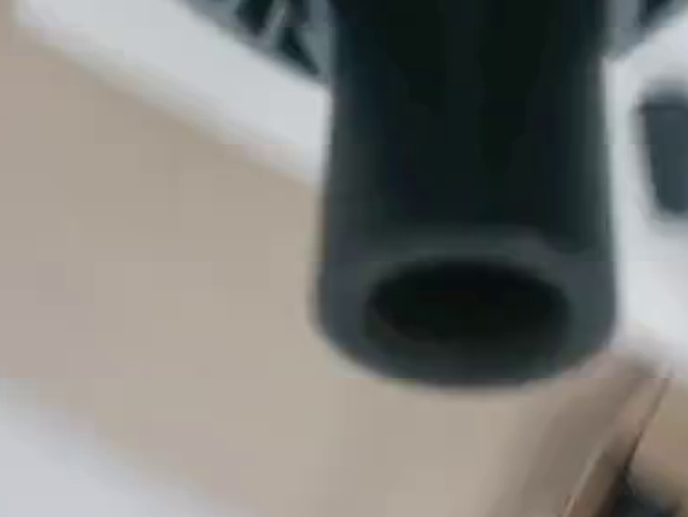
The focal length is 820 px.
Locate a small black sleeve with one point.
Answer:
(677, 152)

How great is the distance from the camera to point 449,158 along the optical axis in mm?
86

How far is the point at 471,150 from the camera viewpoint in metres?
0.086

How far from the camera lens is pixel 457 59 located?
9.0 centimetres

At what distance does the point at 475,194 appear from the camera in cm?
8.4
